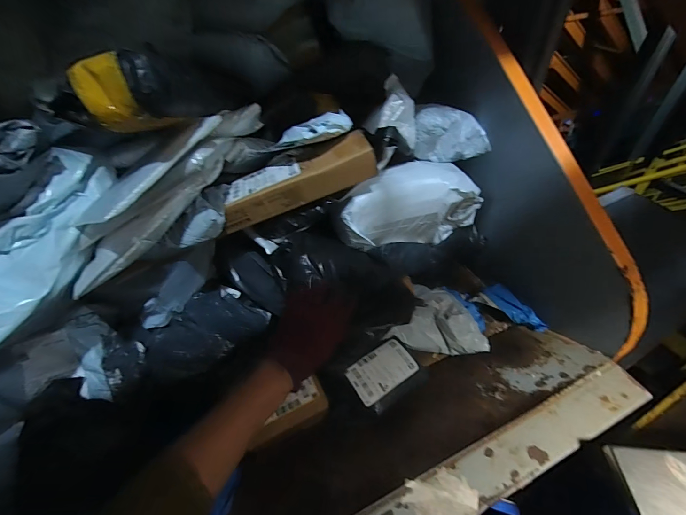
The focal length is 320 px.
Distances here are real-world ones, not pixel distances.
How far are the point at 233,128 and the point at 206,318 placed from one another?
1.021ft

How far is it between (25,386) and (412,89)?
34.24 inches

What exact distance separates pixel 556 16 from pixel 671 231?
3.464 ft

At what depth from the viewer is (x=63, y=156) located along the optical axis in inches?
15.70

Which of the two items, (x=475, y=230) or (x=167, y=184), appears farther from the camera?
(x=475, y=230)

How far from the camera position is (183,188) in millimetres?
436

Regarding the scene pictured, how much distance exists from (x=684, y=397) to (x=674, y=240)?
0.608 meters

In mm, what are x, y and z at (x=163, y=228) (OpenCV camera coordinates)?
(-242, -39, 435)

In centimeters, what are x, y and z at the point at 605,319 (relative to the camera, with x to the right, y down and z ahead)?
(46.3, 11.0, 56.9)

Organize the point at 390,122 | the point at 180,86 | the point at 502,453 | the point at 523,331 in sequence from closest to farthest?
the point at 180,86 → the point at 502,453 → the point at 390,122 → the point at 523,331

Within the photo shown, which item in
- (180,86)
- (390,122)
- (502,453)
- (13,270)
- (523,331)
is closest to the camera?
(180,86)

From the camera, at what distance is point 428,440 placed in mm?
485

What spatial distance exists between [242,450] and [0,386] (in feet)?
1.351

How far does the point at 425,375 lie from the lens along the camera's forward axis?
2.053ft

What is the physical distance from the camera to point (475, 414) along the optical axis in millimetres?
521

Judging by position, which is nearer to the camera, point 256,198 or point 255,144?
point 256,198

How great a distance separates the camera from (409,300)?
0.543 meters

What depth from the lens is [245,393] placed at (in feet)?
1.282

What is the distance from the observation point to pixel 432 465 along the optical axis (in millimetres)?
461

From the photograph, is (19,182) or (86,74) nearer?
(86,74)

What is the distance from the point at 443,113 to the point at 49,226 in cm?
64.4

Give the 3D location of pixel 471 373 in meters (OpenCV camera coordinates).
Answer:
(0.247, 0.223, 0.621)

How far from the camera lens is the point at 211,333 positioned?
52.5 centimetres
